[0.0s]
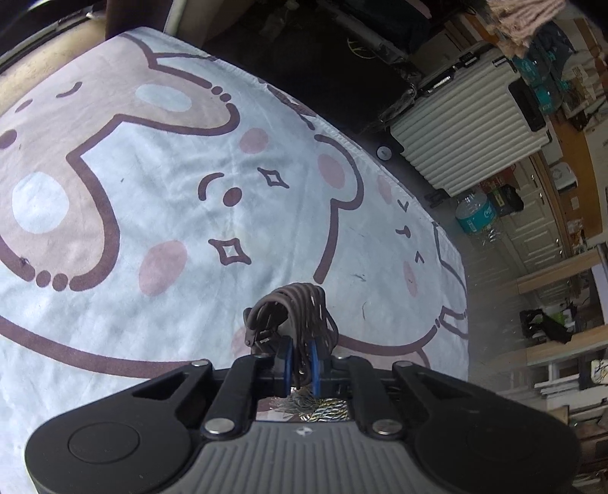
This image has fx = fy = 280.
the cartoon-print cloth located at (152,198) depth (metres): 0.194
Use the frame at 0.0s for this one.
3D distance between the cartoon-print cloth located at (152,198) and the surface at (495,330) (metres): 1.302
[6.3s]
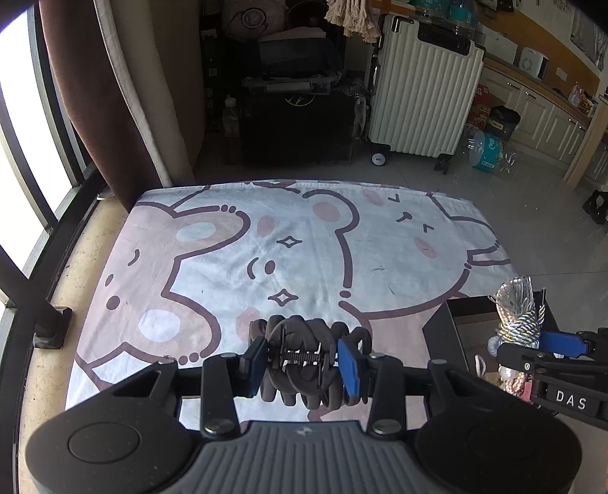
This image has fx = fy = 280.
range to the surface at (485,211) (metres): 0.819
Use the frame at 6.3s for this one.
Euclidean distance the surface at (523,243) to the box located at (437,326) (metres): 0.748
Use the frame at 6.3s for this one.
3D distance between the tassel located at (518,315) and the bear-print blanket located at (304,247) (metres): 0.306
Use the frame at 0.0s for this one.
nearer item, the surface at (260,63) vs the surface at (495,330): surface at (260,63)
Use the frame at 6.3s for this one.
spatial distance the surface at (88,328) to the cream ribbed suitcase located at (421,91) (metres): 1.024
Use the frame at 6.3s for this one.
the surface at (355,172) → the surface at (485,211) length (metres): 0.479
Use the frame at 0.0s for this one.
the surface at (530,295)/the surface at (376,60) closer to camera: surface at (376,60)
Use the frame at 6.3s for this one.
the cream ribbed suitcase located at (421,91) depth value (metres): 0.694
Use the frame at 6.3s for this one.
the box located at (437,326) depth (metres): 0.308
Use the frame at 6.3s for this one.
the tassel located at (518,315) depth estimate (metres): 0.170
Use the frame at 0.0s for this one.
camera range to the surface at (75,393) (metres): 0.123
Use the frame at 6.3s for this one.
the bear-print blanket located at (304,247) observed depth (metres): 0.418
